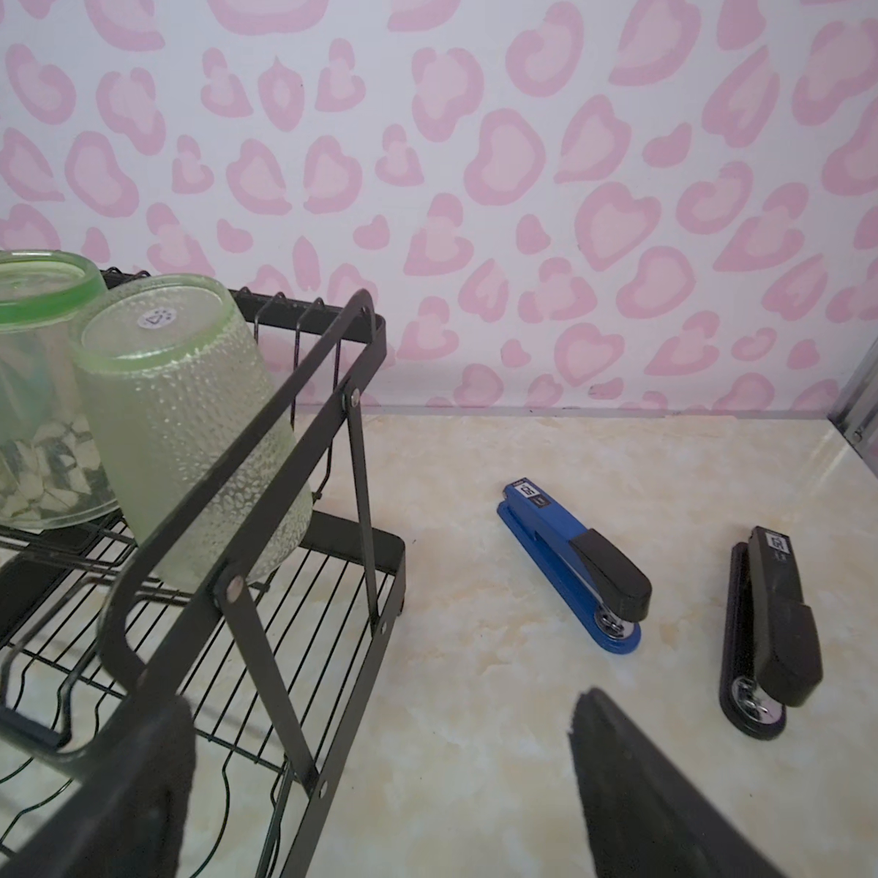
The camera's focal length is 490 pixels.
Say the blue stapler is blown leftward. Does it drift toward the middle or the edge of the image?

the middle

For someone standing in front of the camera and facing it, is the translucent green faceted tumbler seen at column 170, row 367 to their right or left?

right

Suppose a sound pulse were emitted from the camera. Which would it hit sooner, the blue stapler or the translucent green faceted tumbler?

the translucent green faceted tumbler

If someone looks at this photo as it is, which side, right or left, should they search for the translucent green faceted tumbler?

left

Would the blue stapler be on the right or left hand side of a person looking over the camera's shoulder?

right

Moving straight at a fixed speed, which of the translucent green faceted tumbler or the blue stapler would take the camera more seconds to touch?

the blue stapler

